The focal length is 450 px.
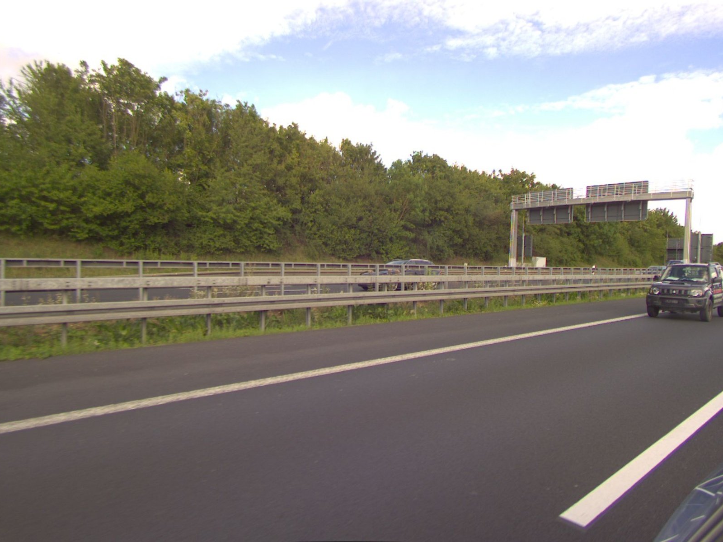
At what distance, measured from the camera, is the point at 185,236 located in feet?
97.2

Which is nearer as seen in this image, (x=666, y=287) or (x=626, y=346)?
(x=626, y=346)

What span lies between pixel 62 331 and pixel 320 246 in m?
28.4

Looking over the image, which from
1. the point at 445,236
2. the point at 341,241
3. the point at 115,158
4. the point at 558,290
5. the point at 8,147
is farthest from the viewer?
the point at 445,236

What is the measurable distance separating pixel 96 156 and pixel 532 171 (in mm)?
58715

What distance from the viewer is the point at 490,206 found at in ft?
179

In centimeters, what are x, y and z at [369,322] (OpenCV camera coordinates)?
(22, 131, 1195)

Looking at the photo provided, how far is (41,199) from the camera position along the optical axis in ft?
90.9

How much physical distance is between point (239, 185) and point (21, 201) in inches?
535

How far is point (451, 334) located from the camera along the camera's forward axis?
978 centimetres

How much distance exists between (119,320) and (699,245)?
48907 mm

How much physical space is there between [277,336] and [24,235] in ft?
75.1

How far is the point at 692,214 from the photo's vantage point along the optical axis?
38378 millimetres

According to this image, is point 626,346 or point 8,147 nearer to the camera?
point 626,346

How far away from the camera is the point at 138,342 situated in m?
8.39

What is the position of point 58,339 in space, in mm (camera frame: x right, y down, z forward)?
(-6109, 1333, 8902)

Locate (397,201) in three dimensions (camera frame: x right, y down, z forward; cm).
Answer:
(338, -634, 4257)

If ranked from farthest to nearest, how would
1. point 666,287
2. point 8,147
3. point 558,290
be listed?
point 8,147 > point 558,290 > point 666,287

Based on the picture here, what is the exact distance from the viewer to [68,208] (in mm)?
28148

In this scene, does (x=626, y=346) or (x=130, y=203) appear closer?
(x=626, y=346)

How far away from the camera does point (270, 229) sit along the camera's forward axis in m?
33.0

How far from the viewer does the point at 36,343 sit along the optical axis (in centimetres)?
767

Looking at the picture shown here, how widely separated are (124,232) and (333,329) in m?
22.3
